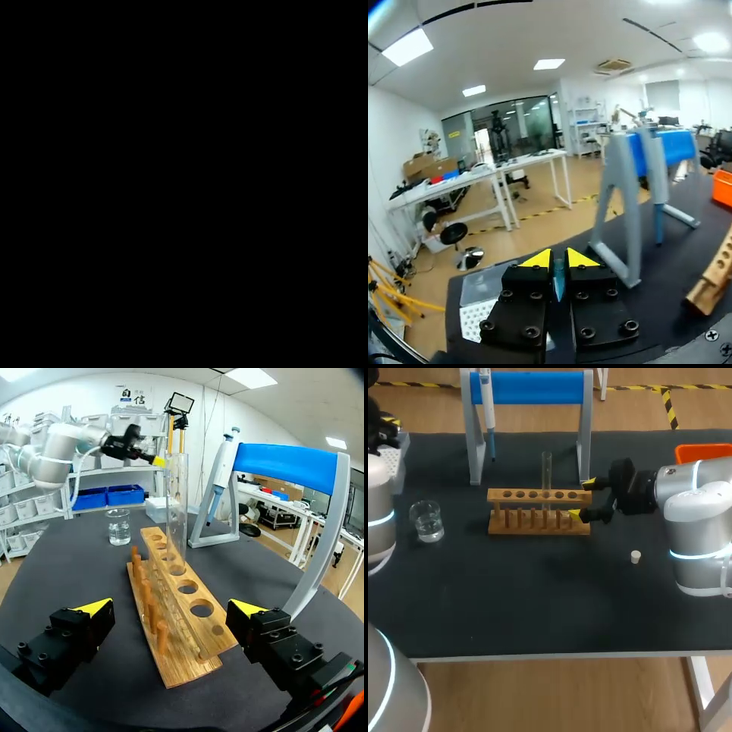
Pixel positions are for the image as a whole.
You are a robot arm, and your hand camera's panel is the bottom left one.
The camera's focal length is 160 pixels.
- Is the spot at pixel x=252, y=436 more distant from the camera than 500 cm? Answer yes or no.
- No.
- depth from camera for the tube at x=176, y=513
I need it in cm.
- The tube at x=176, y=513 appears at a camera distance of 14.1 cm.
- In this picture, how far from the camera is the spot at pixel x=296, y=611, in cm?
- The camera is separated from the spot at pixel x=296, y=611 by 17.4 cm.
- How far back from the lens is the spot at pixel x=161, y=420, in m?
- The estimated depth of the spot at pixel x=161, y=420 from the camera is 1.363 m.
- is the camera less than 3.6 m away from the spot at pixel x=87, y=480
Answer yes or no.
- Yes.
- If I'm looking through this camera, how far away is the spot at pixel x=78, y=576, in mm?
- The range from the camera to the spot at pixel x=78, y=576 is 274 mm.
